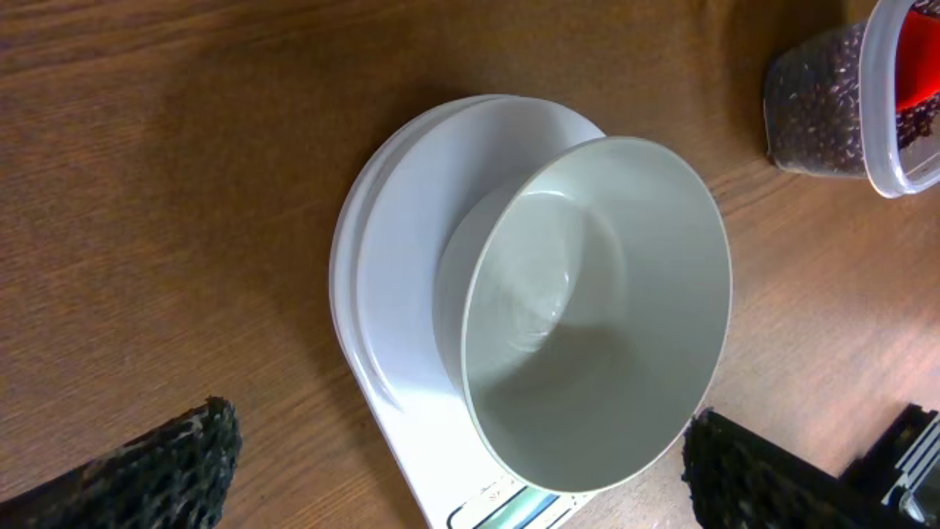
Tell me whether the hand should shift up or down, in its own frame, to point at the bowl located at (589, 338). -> Down.
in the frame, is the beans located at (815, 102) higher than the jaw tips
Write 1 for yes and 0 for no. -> 1.
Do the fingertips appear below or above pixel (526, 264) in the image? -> Below.
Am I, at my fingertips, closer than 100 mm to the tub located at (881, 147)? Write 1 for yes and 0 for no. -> 0
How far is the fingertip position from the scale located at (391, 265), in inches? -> ~3.4 in.
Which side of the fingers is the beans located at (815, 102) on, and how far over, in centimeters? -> Right: 21.0 cm.
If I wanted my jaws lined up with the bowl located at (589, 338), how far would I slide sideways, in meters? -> Right: 0.053 m.
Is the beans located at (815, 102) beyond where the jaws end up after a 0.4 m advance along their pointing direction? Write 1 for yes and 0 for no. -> 0
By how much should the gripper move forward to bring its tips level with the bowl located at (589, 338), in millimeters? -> ~105 mm.
